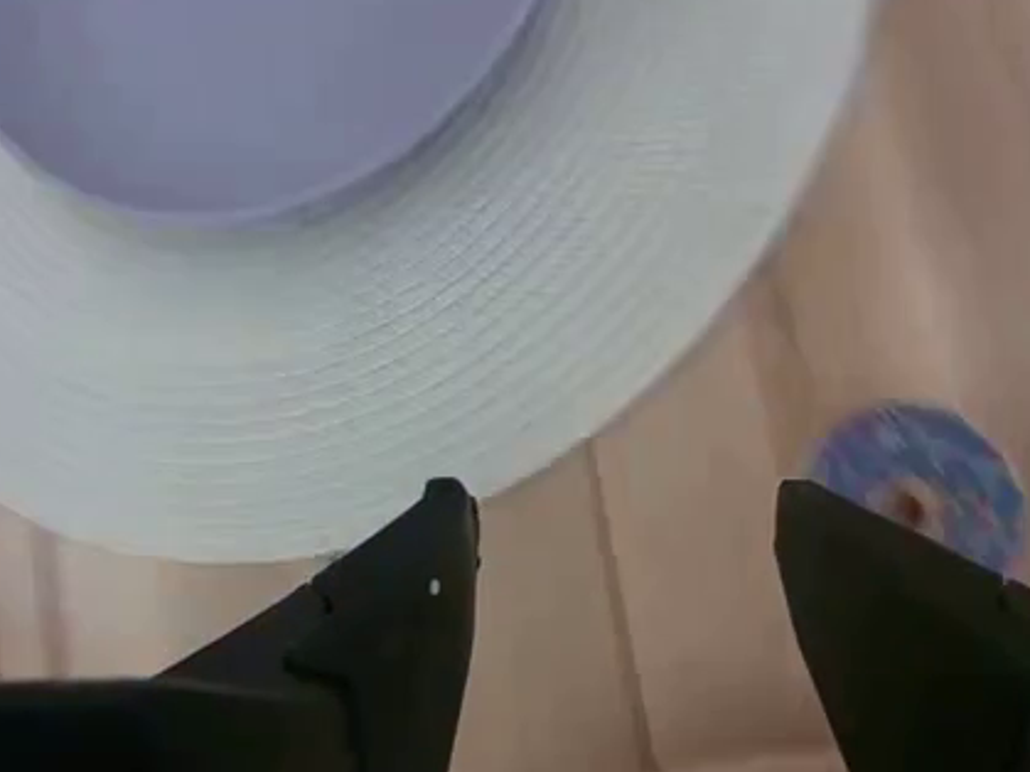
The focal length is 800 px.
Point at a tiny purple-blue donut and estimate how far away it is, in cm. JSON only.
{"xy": [920, 480], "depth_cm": 17.2}
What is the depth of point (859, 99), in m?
0.199
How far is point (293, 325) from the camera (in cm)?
22.7
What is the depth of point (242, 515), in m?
0.225
